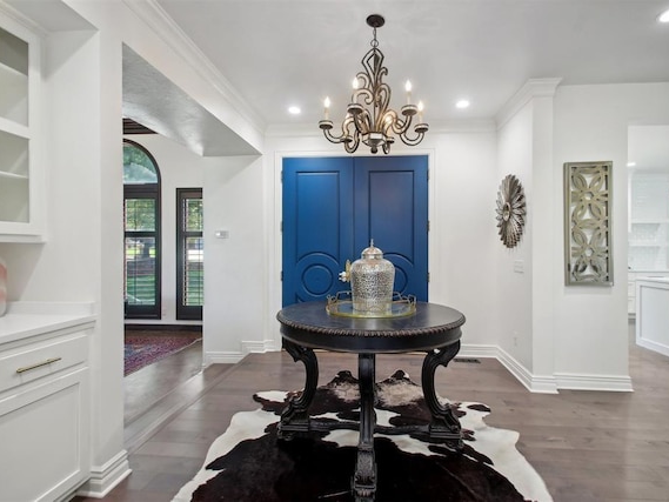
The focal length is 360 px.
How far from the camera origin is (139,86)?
7.54ft

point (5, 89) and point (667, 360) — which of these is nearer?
point (5, 89)

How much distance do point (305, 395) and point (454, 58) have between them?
99.8 inches

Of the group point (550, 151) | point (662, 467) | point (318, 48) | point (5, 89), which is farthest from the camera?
point (550, 151)

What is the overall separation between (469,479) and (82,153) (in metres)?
2.42

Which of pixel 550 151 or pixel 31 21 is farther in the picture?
pixel 550 151

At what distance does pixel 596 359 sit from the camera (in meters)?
3.01

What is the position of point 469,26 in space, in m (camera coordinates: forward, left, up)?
(2.20, -0.84, 1.39)

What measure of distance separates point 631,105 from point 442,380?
9.34 ft

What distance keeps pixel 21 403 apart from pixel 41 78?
144 centimetres

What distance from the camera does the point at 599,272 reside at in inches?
117

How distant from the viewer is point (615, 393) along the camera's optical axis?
9.55 ft

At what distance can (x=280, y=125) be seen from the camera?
405cm

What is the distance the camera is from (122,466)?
1.80m

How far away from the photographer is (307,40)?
2359 millimetres

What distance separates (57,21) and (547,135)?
3332 millimetres

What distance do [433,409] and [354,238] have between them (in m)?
2.25

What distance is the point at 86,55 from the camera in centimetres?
167

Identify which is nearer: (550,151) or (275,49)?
(275,49)

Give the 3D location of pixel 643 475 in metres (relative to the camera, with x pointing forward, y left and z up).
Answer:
(1.81, -1.58, -1.15)

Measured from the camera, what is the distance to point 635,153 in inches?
200

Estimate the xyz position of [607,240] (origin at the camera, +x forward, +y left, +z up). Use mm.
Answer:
(2975, -2286, 88)

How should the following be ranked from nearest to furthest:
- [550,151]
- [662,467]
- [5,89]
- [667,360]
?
[5,89], [662,467], [550,151], [667,360]
